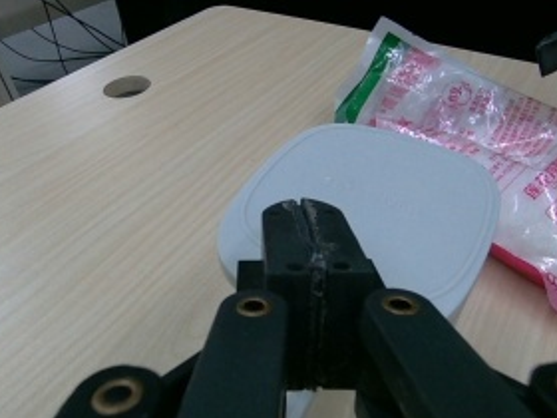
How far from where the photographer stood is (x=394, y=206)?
14.0cm

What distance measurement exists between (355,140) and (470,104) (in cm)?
18.0

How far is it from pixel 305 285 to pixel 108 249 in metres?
0.221

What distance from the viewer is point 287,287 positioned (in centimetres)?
8.3

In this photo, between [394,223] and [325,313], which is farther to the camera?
[394,223]

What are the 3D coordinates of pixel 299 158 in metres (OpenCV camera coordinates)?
(0.008, -0.020, 0.166)

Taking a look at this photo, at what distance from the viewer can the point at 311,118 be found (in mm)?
386

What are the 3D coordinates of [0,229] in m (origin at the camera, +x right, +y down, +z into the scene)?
(-0.190, 0.014, 0.288)

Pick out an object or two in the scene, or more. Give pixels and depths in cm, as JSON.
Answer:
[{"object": "white lid", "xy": [398, 196], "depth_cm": 14.5}]

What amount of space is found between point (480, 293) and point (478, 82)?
0.155 metres

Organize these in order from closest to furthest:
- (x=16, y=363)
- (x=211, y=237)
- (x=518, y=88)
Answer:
(x=16, y=363), (x=211, y=237), (x=518, y=88)

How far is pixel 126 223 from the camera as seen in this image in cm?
29.0

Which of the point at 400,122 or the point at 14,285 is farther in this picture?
the point at 400,122

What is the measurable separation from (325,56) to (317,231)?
1.400 ft

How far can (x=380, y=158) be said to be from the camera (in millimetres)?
164

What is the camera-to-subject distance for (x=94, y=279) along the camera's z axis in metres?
0.255

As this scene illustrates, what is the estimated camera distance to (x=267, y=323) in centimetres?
6.9

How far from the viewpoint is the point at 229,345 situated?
6.3cm
